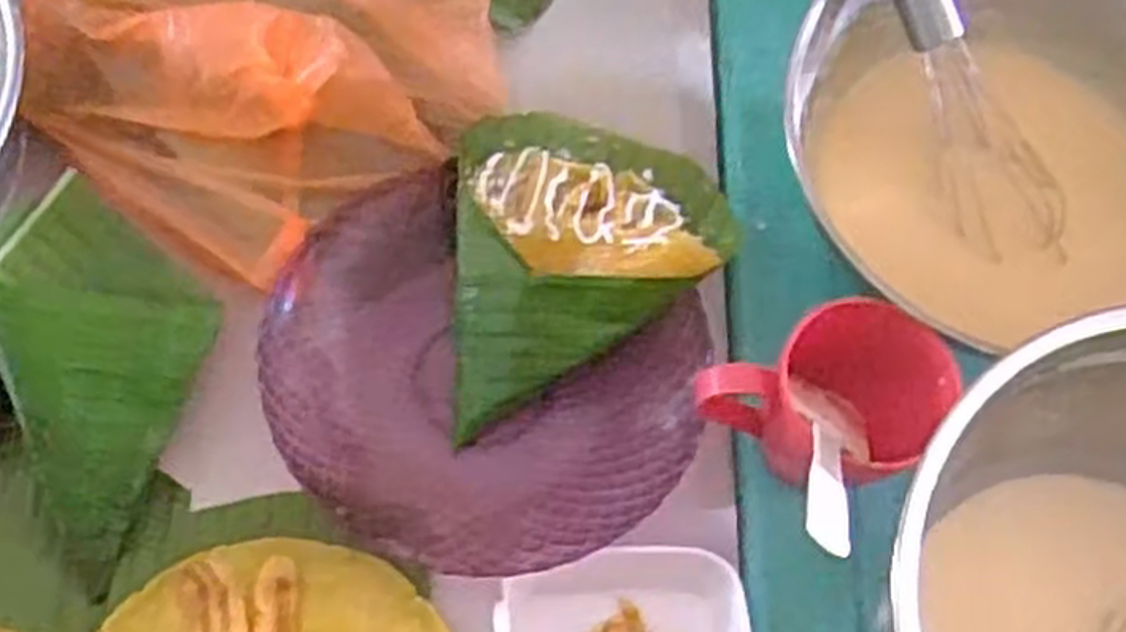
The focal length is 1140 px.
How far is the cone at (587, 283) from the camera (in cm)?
54.8
